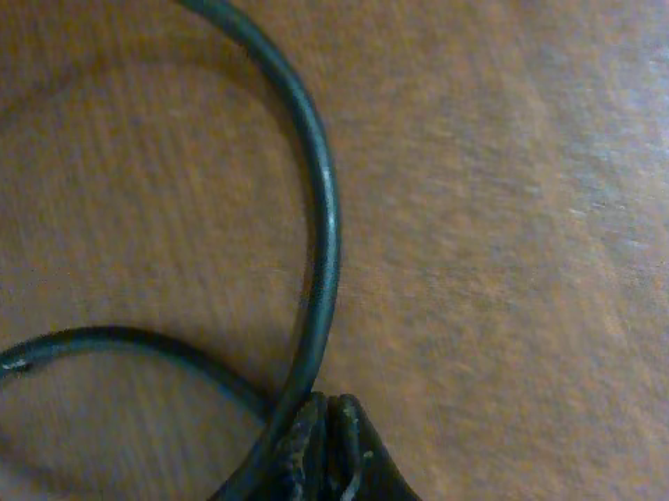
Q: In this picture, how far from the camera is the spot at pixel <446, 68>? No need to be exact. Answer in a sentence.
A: It's roughly 10 centimetres from the lens.
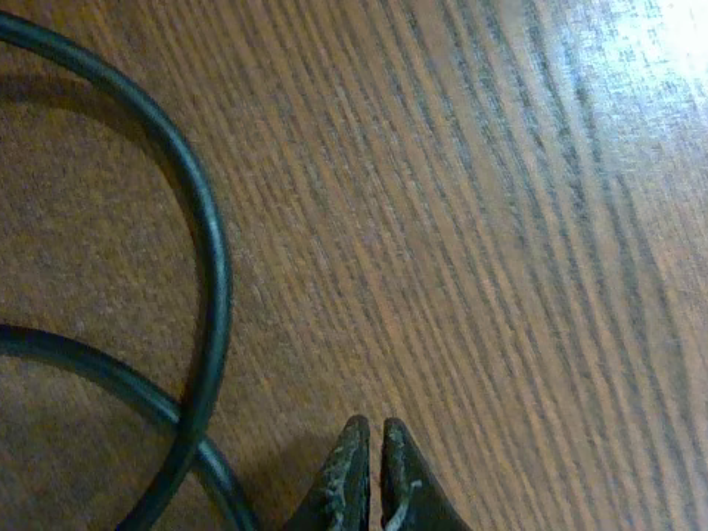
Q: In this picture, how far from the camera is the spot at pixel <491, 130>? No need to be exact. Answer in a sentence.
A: It's roughly 11 centimetres from the lens.
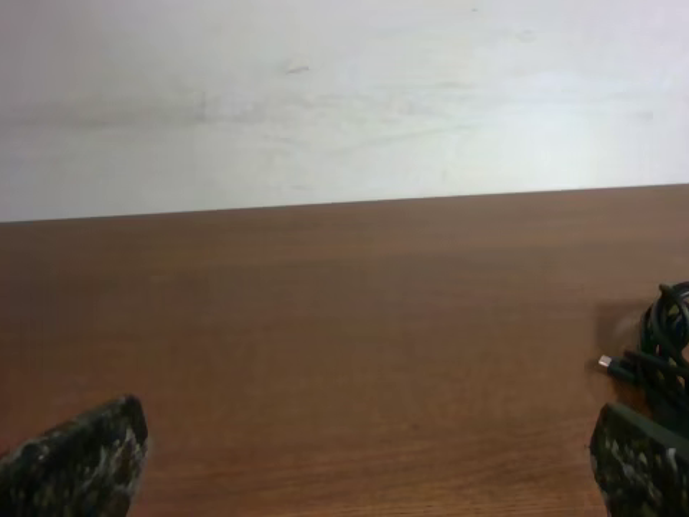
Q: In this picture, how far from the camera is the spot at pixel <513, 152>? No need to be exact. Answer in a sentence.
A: It's roughly 60 centimetres from the lens.
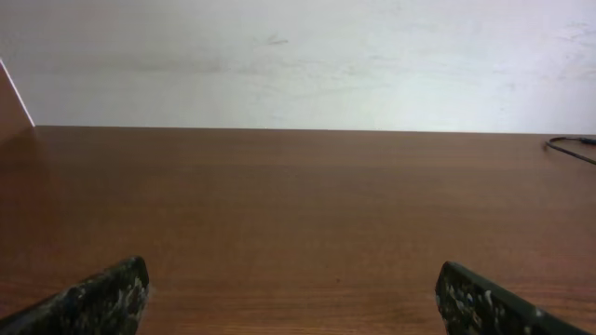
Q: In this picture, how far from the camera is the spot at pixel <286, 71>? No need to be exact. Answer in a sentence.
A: It's roughly 57 centimetres from the lens.
